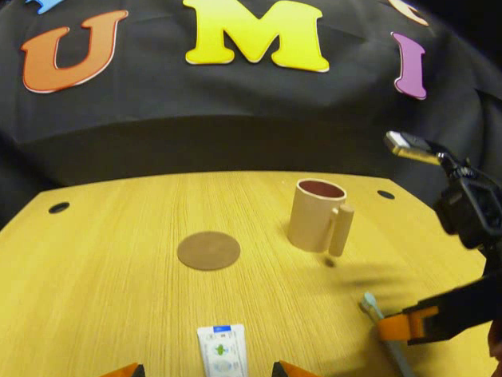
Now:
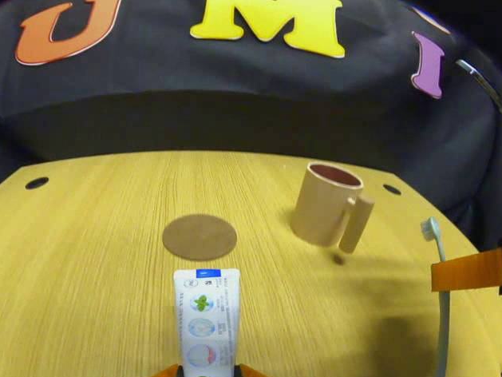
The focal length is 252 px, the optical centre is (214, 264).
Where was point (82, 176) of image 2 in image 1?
[101, 201]
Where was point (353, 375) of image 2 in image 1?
[344, 358]
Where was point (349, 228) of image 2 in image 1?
[336, 235]
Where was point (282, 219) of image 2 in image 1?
[280, 230]
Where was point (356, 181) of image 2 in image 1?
[340, 193]
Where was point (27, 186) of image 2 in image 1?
[50, 211]
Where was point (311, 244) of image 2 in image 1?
[305, 251]
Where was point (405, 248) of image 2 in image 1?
[395, 248]
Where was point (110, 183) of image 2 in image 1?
[127, 206]
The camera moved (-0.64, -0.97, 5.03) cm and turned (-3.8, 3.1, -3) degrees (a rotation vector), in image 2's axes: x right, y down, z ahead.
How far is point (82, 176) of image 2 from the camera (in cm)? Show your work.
In image 1: (101, 201)
Lens distortion: too large to triangulate
Depth ~ 39.1 cm
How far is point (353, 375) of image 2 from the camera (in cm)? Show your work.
In image 1: (344, 358)
Lens distortion: too large to triangulate
Depth ~ 16.9 cm
